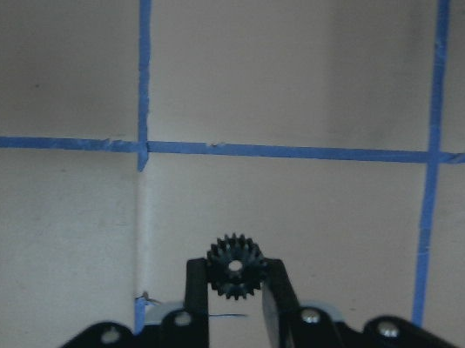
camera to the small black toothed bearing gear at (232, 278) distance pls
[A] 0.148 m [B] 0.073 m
A
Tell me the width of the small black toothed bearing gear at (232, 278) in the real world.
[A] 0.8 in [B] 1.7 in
A
